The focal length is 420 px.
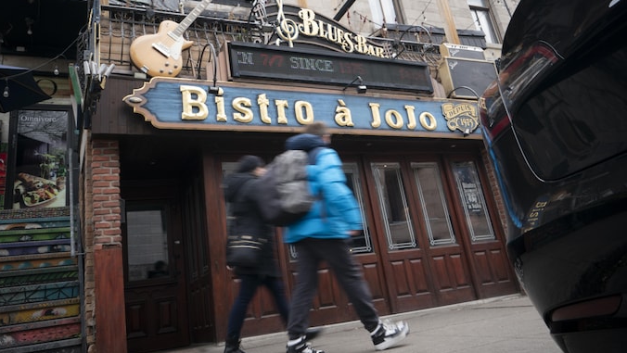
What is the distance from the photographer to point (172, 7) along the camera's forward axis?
762cm

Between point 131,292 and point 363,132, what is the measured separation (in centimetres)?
471

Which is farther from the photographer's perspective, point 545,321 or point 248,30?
point 248,30

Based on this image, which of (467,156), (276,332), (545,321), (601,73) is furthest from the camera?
(467,156)

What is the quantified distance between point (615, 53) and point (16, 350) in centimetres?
588

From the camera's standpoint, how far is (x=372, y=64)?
7755mm

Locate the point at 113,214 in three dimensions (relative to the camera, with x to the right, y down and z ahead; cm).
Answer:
(-260, 50, 546)

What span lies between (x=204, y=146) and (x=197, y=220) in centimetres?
127

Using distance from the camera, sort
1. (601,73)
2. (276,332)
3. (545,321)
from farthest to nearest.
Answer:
1. (276,332)
2. (545,321)
3. (601,73)

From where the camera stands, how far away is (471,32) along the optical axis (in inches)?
429

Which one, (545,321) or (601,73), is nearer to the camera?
(601,73)

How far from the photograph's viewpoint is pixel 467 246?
780 centimetres

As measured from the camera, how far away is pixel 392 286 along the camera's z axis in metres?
7.00

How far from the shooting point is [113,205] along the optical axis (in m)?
5.49

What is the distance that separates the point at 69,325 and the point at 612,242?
18.4ft

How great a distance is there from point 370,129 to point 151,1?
4275mm

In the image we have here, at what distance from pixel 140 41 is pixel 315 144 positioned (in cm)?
415

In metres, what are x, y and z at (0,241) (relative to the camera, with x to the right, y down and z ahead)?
(-4.95, 1.03, 6.64)

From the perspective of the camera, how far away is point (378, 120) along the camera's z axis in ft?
23.4

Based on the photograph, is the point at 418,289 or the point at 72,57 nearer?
the point at 418,289

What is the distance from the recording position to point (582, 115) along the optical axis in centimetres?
159

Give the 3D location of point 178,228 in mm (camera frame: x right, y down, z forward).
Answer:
(-2450, 943, 7613)

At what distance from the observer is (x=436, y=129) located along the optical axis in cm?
766
